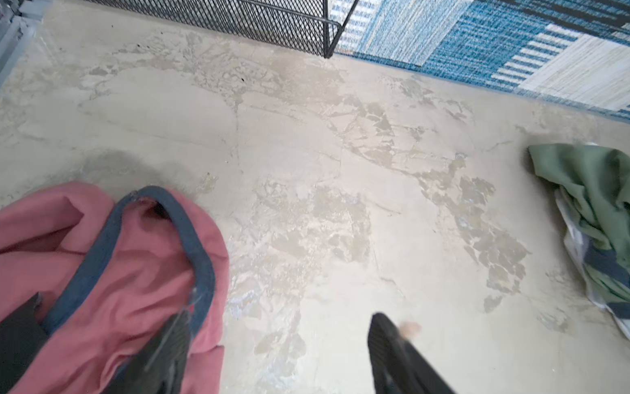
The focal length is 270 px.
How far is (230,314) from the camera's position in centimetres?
25.7

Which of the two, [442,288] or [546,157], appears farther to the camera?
[546,157]

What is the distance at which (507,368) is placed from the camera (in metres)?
0.340

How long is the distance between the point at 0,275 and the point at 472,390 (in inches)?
16.38

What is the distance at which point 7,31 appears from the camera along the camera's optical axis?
0.280 metres

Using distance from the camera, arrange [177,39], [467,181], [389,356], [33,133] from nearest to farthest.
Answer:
1. [389,356]
2. [33,133]
3. [177,39]
4. [467,181]

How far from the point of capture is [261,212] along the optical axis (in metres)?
0.300

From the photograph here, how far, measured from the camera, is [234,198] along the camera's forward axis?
29.5 centimetres

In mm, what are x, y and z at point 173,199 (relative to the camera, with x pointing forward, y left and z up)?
(222, 123, -2)

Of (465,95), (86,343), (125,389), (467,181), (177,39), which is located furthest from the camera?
(465,95)

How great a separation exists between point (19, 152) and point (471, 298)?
0.512 metres

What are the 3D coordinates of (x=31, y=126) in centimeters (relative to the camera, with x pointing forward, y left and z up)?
(24.3, 29.7, 6.8)

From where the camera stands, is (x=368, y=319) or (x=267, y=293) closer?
(x=267, y=293)

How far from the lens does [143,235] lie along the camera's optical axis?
201 mm

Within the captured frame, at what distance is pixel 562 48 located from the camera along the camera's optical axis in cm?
50.2

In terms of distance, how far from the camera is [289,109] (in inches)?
14.25

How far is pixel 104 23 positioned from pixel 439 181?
0.495 meters

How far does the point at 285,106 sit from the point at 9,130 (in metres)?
0.304

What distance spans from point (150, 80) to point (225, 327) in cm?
28.0

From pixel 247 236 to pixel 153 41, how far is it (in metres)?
0.276

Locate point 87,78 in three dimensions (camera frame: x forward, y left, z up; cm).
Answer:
(28.0, 26.9, 13.0)

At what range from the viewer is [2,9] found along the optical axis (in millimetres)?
302

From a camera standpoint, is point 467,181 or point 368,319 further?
point 467,181
